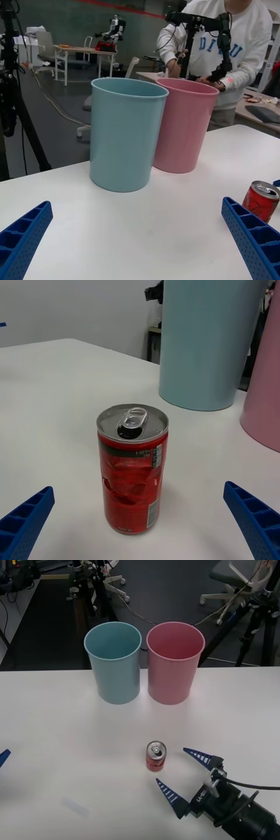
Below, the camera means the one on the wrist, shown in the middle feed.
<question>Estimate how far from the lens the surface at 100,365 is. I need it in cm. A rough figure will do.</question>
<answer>60 cm.</answer>
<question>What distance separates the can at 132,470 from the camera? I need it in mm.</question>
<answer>158 mm.</answer>
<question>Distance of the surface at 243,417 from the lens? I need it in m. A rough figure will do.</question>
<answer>0.36 m.</answer>
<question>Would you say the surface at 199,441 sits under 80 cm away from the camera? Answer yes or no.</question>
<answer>Yes.</answer>
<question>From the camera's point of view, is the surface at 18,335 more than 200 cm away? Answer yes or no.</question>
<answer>No.</answer>
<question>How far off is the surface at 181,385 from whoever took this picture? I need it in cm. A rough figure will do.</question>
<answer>39 cm.</answer>
